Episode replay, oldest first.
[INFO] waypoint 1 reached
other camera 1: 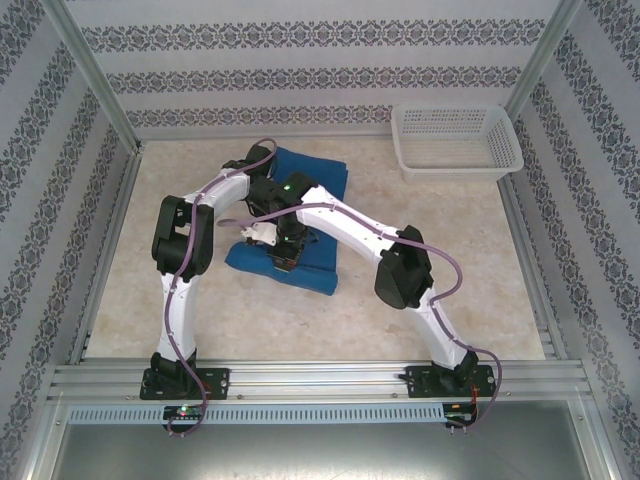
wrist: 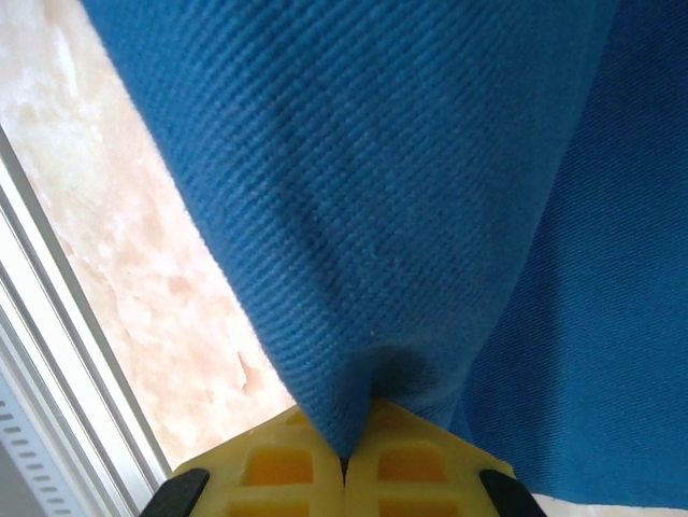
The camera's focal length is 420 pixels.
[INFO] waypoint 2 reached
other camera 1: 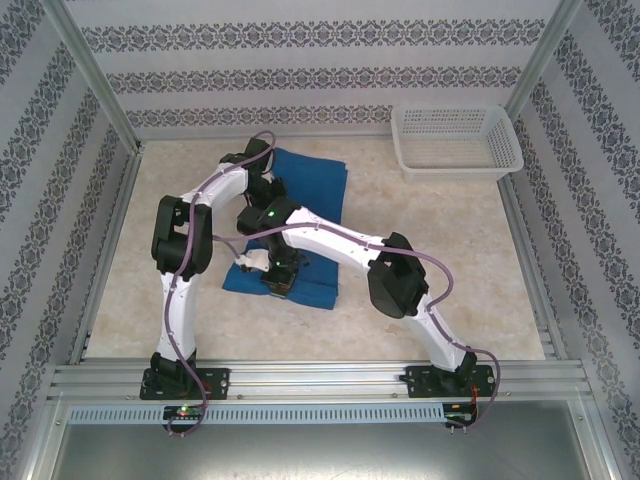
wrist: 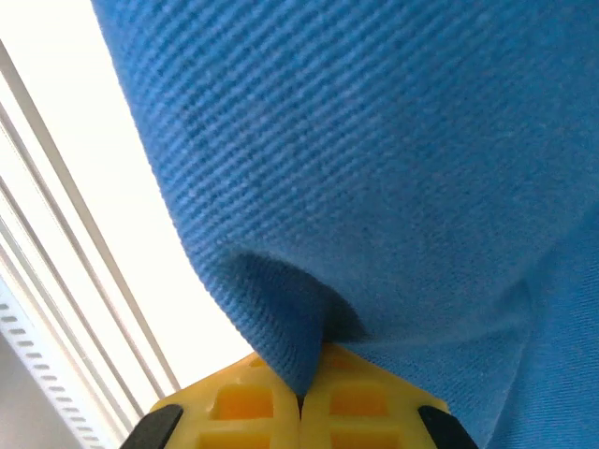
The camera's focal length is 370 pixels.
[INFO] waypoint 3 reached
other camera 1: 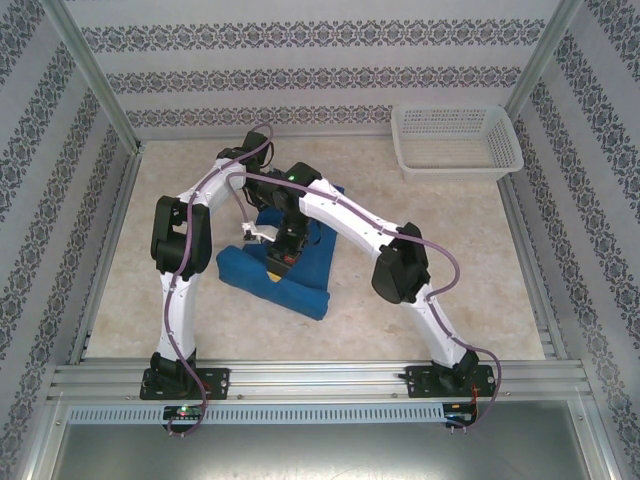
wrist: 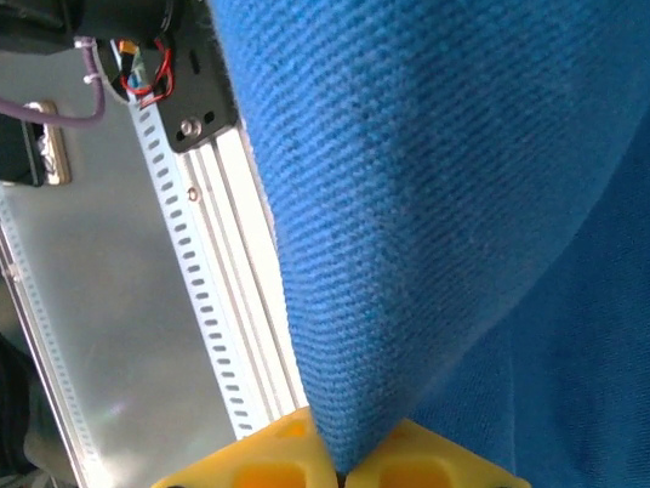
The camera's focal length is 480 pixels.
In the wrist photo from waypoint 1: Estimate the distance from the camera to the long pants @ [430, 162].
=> 5.7 cm
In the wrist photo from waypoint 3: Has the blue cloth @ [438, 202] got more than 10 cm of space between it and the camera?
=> No
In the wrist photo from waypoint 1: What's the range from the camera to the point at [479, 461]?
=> 6.6 cm
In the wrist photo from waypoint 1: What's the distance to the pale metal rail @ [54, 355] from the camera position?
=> 27.0 cm
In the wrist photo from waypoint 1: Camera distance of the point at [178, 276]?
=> 22.6 cm
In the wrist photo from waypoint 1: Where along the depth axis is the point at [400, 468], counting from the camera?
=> 7.2 cm
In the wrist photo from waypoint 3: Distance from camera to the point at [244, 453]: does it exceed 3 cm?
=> Yes
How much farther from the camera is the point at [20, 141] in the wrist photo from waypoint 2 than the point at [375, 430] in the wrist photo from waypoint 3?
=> 11.9 cm
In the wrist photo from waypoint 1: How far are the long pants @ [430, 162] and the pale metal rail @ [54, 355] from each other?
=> 30.0 cm
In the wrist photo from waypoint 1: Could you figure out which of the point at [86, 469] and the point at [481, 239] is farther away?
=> The point at [86, 469]
